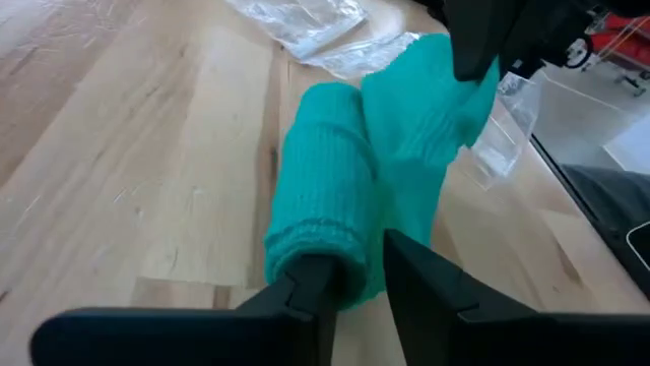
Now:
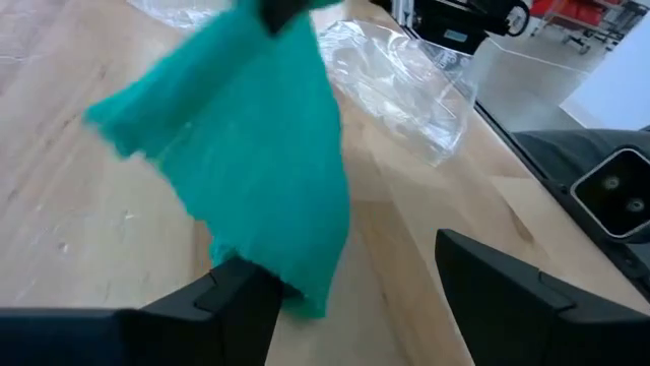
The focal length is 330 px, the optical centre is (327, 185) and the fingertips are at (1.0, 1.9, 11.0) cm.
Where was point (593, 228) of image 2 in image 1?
[647, 281]
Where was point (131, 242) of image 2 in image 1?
[199, 216]
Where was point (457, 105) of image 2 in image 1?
[512, 131]
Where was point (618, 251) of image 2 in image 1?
out of view
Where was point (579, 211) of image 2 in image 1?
[632, 261]
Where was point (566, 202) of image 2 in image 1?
[618, 250]
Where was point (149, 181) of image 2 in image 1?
[219, 162]
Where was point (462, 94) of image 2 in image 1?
[517, 121]
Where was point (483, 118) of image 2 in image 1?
[536, 149]
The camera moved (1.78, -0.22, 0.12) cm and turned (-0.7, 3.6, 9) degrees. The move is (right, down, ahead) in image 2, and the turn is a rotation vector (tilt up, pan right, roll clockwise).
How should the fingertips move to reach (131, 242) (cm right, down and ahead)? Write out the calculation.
Same point in image 1: (199, 216)
Lens distortion: small
Corrected for the turn = (199, 216) rotated by (0.7, -3.6, -9) degrees = (181, 234)
Disparity in x = 181 - 131 = 50 px
Pixels from centre = 181 - 327 = -146 px
Depth = (focal length * move right - pixels from centre * move ahead) / disparity = (330 * 1.78 - (-146) * 0.12) / 50 = (587.4 - (-17.52)) / 50 = 604.92 / 50 = 12.1 cm
Right of the camera = (x - centre x) * depth / focal length = (131 - 327) * 12.1 / 330 = -7.2 cm
Down from the camera = (y - centre y) * depth / focal length = (242 - 185) * 12.1 / 330 = 2.1 cm
Offset = (right, down, depth) - fingertips = (-7.2, 2.1, 12.1) - (1.0, 1.9, 11.0) = (-8.2, 0.2, 1.1) cm
Is that point where the fingertips would close? no
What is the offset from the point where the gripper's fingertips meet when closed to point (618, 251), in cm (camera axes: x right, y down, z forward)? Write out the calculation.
Same point in image 1: out of view, so can't triangulate
Estimated depth ≈ 20.2 cm
Right of the camera ≈ 18.1 cm
Down from the camera ≈ 4.1 cm
Offset = (right, down, depth) - fingertips = (18.1, 4.1, 20.2) - (1.0, 1.9, 11.0) = (17.1, 2.2, 9.2) cm
Is that point where the fingertips would close? no
